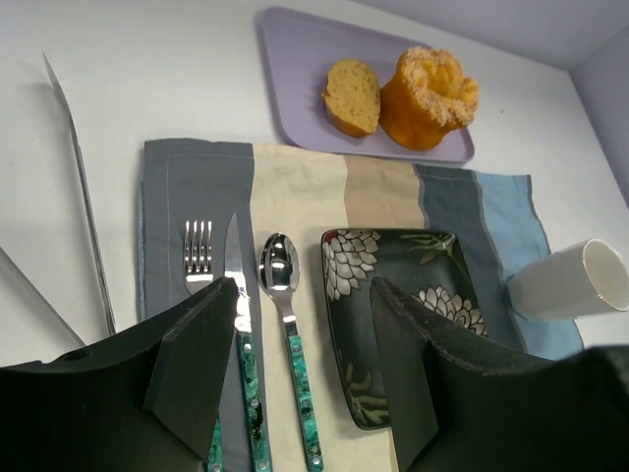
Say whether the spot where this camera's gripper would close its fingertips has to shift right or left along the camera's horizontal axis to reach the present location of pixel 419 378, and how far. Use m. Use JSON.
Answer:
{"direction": "right", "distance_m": 0.027}

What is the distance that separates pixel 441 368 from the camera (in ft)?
0.214

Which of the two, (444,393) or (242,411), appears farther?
(242,411)

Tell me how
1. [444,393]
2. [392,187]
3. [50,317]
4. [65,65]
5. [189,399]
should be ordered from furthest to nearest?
[392,187]
[65,65]
[50,317]
[189,399]
[444,393]

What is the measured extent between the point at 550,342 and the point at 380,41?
49.0 centimetres

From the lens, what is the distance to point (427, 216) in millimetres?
481

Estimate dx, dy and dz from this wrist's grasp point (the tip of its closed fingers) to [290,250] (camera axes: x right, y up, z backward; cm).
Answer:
(-2.0, 0.8, -21.8)

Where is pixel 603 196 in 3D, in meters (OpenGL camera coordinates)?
(0.526, 0.083, -0.698)

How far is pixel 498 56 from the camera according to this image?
0.727m

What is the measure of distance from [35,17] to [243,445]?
0.440 meters

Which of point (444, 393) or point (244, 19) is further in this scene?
point (244, 19)

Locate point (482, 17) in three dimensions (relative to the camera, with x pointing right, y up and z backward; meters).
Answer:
(0.292, 0.397, -0.673)

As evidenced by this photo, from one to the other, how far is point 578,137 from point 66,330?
87.4 cm

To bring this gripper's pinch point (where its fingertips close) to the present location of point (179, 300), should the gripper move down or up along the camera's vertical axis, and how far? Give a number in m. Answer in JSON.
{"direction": "down", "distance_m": 0.034}

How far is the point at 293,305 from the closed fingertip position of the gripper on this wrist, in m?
0.222

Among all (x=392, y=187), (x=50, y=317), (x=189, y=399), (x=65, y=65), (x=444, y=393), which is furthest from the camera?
(x=392, y=187)

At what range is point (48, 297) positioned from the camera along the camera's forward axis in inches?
11.36

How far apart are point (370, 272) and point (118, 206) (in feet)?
0.825

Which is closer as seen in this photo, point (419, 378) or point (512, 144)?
point (419, 378)

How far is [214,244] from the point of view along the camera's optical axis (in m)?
0.358

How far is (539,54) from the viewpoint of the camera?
0.779 metres

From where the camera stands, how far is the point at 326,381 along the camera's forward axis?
1.154ft

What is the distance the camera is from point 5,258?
28.6cm

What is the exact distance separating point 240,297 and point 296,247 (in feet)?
0.262

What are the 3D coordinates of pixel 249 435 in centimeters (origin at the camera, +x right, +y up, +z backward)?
(-5.5, -15.7, -30.9)

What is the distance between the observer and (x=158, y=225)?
13.30 inches

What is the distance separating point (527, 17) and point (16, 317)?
0.860 m
